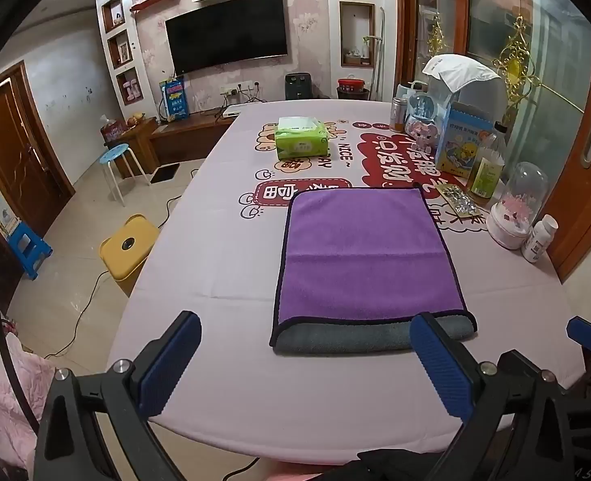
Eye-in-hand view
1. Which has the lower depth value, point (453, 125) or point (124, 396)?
point (124, 396)
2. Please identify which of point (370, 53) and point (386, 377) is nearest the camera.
point (386, 377)
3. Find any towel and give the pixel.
(365, 252)
